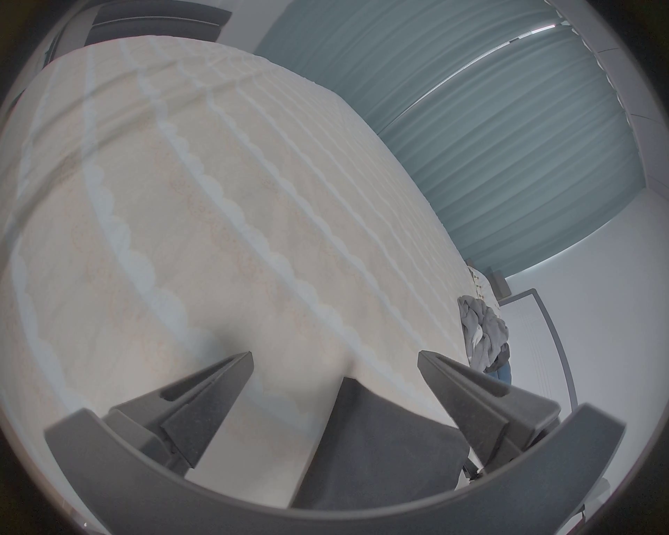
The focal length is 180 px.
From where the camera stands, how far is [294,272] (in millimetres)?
143

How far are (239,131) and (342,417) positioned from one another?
292 millimetres

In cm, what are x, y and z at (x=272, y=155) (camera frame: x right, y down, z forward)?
(-7.0, -13.0, 18.3)

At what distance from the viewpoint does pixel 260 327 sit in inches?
4.22

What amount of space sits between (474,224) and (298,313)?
1676 millimetres

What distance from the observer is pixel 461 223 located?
128.7 cm

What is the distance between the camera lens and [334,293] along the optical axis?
16.2 cm

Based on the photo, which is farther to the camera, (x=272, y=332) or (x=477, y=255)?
(x=477, y=255)

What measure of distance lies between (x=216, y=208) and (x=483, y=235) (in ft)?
5.846

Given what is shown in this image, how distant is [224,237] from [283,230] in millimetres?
52

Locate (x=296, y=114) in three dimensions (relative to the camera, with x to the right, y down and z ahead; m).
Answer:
(-0.070, -0.296, 0.279)

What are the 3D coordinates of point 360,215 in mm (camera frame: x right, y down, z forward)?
(40, -78, 260)

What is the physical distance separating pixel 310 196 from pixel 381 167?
421mm

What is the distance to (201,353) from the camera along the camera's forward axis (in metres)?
0.078

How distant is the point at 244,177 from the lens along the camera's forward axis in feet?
0.475

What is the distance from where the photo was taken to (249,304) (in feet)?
0.357

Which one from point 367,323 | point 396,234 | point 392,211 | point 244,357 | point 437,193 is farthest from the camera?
point 437,193

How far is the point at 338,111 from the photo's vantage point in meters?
0.556

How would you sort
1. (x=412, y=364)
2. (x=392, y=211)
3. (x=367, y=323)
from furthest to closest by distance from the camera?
(x=392, y=211) > (x=412, y=364) > (x=367, y=323)

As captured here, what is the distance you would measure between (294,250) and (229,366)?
0.338 feet

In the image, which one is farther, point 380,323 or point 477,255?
point 477,255

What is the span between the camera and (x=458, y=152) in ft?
3.327

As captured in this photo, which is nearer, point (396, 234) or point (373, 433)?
point (373, 433)
